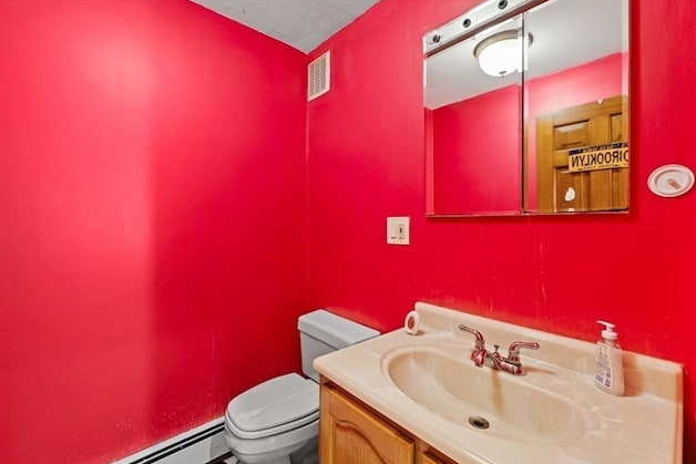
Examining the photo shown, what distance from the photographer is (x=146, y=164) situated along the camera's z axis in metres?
1.25

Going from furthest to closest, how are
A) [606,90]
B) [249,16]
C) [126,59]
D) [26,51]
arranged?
[249,16]
[126,59]
[26,51]
[606,90]

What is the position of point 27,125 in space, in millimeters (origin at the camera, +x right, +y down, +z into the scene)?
(-1089, -360, 1023)

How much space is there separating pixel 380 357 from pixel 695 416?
726 millimetres

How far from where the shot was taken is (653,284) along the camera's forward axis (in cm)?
74

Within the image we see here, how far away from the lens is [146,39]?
1.25 meters

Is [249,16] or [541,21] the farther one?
[249,16]

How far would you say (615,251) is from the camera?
2.60ft

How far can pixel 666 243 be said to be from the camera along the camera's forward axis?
0.72m

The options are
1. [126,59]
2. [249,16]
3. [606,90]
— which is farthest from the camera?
[249,16]

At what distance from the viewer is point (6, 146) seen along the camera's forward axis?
99cm

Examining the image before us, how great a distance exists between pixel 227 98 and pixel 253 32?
15.3 inches

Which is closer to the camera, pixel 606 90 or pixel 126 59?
pixel 606 90

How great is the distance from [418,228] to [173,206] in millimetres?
1056

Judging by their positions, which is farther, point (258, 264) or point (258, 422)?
point (258, 264)

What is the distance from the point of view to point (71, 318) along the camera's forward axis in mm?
1111

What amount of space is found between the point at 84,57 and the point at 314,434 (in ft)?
5.45

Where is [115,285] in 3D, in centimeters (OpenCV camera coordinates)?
(-92, 21, 119)

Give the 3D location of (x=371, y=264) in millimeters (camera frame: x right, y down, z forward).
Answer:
(109, 149, 1406)

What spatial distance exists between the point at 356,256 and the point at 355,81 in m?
0.84

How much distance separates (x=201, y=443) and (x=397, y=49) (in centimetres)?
195

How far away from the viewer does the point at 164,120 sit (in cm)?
130

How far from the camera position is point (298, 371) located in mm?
1779
